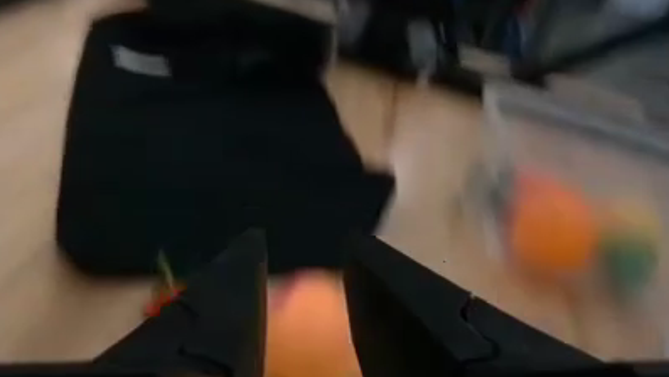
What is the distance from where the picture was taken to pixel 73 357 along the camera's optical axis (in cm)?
23.0

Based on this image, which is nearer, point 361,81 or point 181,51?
point 181,51

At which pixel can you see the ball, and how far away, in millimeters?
[310, 339], 231 millimeters

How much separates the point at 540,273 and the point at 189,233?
233 millimetres

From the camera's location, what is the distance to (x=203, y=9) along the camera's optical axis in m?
0.547

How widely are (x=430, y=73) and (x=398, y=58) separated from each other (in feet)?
0.133

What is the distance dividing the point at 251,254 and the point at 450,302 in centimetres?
3.3

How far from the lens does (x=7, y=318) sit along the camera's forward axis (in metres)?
0.234

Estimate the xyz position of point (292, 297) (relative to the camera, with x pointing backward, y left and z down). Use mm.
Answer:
(-240, 19, 47)

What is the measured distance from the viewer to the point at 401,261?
92 millimetres

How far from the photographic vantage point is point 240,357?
65 mm

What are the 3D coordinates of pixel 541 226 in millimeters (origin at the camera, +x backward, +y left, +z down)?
(-371, -131, 24)

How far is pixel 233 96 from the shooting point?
0.468m

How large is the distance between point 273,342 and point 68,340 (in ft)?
0.312

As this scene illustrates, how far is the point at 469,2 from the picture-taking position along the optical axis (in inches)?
122.49

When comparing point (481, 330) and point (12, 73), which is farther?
point (12, 73)

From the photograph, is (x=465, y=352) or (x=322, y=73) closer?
(x=465, y=352)

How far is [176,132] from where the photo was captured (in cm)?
39.9
